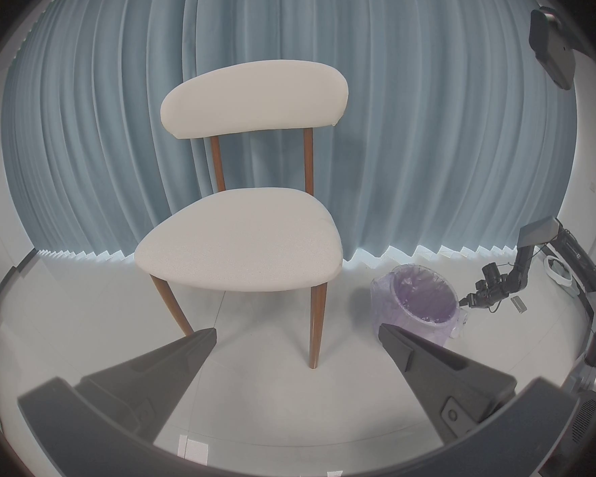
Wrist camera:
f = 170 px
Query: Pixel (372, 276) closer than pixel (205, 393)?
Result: no
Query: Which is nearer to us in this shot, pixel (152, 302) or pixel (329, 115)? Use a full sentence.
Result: Of the two, pixel (152, 302) and pixel (329, 115), the one nearest the camera is pixel (329, 115).
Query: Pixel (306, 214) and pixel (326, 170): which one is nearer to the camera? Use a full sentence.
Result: Of pixel (306, 214) and pixel (326, 170), the camera is closer to pixel (306, 214).
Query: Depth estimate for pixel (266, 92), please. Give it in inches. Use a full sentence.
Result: Relative to the camera, pixel (266, 92) sits at a depth of 13.1 inches.
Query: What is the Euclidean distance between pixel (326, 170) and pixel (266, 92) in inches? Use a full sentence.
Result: Going straight from pixel (326, 170) to pixel (266, 92) covers 15.4 inches.
